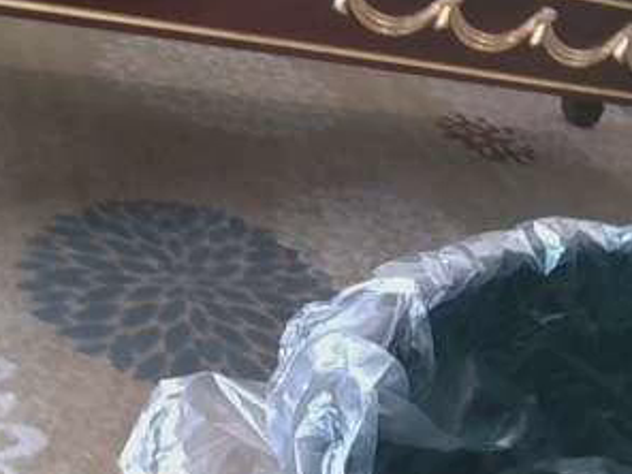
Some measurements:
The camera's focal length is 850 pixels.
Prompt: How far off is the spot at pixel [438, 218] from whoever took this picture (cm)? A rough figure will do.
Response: About 124 cm

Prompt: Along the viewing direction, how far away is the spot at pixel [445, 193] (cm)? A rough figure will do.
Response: About 132 cm

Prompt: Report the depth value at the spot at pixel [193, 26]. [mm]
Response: About 710 mm

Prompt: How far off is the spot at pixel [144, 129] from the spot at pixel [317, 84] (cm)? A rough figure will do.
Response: About 46 cm

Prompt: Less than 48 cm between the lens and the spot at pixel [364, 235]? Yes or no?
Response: No

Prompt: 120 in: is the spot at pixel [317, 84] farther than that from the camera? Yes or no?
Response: No

